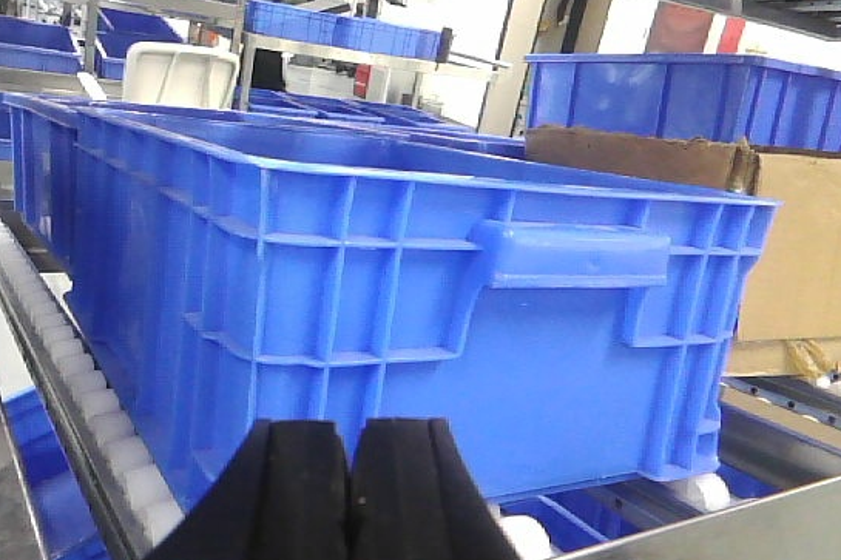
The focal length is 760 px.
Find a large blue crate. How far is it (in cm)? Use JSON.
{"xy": [385, 304], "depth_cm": 31.0}
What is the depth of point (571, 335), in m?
0.373
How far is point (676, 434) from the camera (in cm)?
43.0
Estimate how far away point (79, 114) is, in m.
0.577
